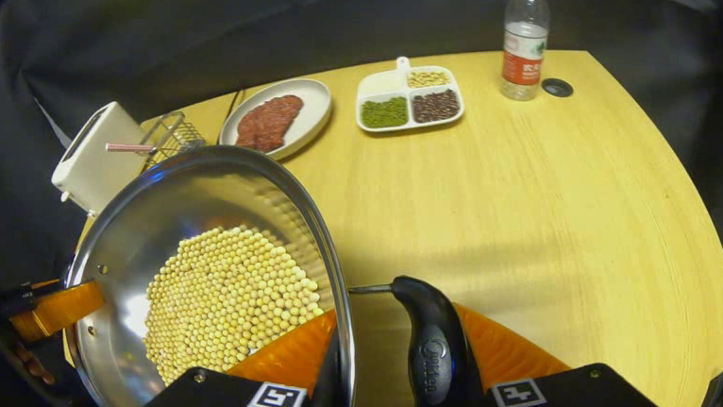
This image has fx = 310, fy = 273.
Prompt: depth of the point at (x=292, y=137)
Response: Looking through the camera, the point at (x=292, y=137) is about 465 mm away.

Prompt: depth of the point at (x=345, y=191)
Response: Looking through the camera, the point at (x=345, y=191) is about 384 mm away.

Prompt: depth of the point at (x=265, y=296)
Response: Looking through the camera, the point at (x=265, y=296) is about 185 mm away.

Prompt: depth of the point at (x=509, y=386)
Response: Looking through the camera, the point at (x=509, y=386) is about 61 mm away.

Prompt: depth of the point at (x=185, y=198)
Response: Looking through the camera, the point at (x=185, y=198) is about 214 mm away.

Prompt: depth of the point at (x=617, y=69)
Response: Looking through the camera, the point at (x=617, y=69) is about 411 mm away.

